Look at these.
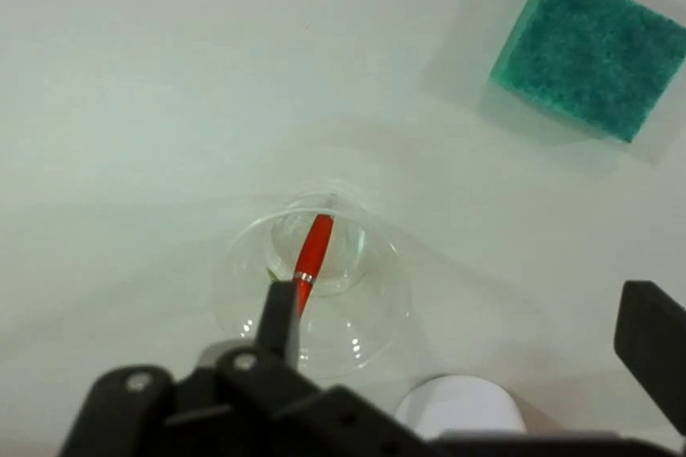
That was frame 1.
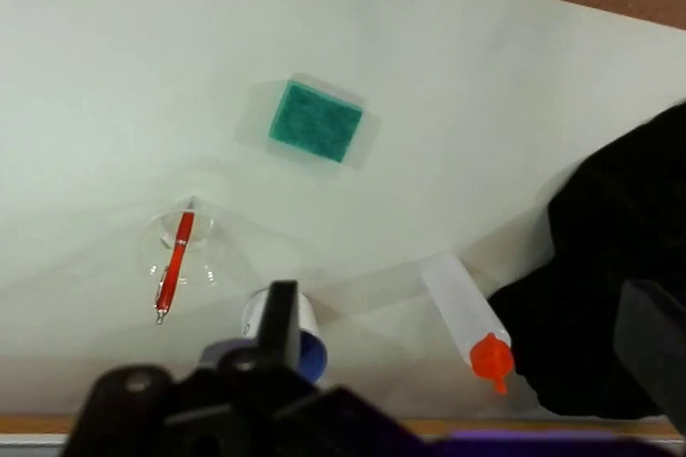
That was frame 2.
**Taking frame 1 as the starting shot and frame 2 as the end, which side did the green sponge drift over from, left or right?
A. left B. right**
B.

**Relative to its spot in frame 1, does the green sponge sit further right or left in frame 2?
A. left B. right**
A.

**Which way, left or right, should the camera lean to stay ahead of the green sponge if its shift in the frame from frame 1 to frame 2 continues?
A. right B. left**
B.

